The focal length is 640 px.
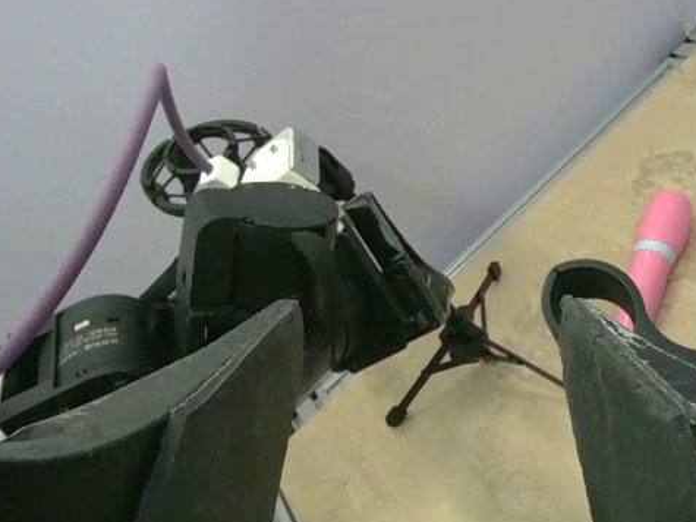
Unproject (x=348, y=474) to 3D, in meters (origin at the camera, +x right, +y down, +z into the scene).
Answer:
(0.002, 0.203, 0.619)

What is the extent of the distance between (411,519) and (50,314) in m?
0.350

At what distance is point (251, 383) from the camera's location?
11.2cm

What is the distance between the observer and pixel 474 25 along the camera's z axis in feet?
2.151

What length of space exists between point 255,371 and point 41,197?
1.721ft

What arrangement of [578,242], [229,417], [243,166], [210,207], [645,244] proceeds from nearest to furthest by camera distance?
[229,417], [210,207], [243,166], [645,244], [578,242]

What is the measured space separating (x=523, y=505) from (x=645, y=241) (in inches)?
9.64

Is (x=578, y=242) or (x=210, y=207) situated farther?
(x=578, y=242)

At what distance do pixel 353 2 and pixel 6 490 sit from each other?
0.606 m

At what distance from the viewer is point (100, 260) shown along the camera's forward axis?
616 millimetres

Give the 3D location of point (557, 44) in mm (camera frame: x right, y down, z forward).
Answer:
(243, -251, 704)

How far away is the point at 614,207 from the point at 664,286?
13.3 cm

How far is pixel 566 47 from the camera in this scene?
711 millimetres

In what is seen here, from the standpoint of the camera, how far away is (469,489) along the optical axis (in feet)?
1.745

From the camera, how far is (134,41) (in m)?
0.548

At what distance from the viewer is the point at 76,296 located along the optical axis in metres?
0.622

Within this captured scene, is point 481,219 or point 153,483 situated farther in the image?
point 481,219

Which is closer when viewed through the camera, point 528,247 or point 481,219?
point 528,247

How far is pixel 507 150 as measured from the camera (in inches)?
29.10

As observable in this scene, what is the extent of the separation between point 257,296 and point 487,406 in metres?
0.334

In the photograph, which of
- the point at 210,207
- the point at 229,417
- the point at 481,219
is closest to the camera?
the point at 229,417

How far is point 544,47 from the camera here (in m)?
0.699

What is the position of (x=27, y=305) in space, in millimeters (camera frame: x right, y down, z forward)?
(-283, 39, 608)
